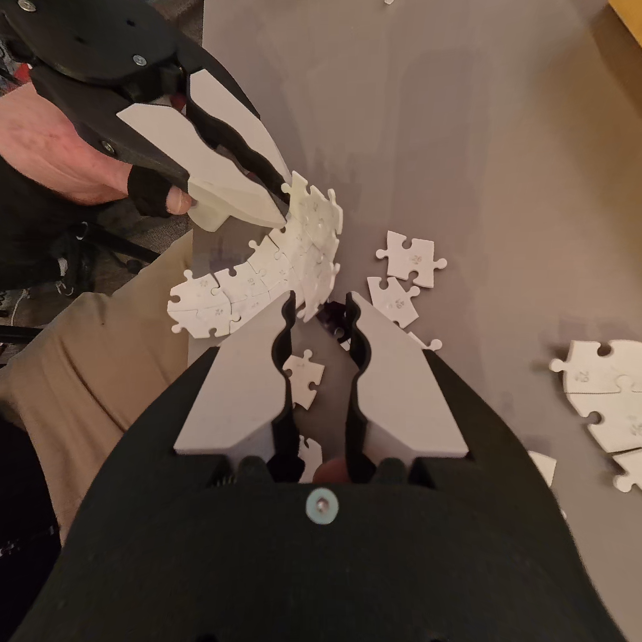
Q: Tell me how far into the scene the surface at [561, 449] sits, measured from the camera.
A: 11.9 cm
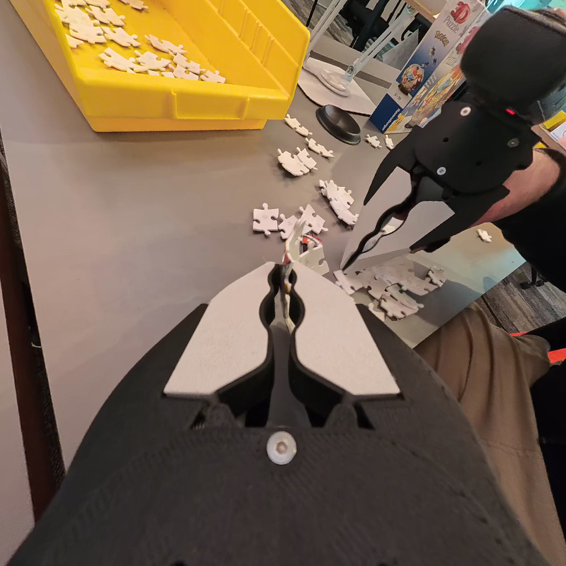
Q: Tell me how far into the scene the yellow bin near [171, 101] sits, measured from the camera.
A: 19.6 cm
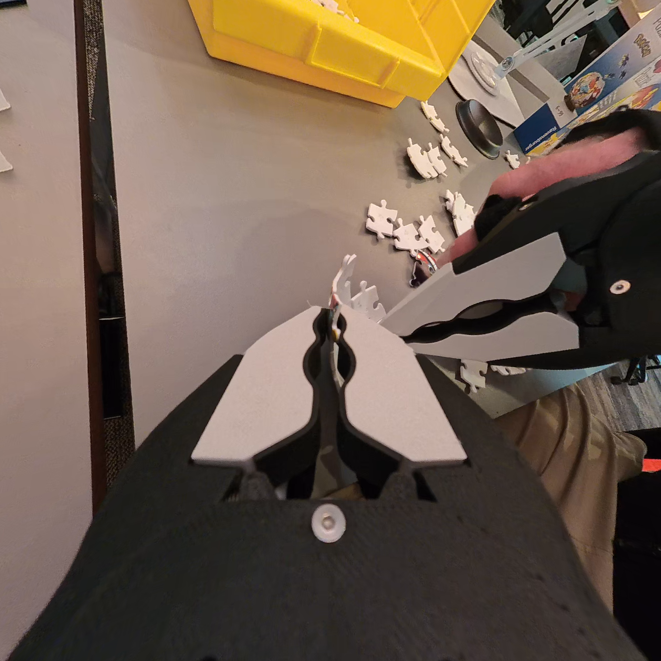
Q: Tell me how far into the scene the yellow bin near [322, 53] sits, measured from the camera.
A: 19.2 cm
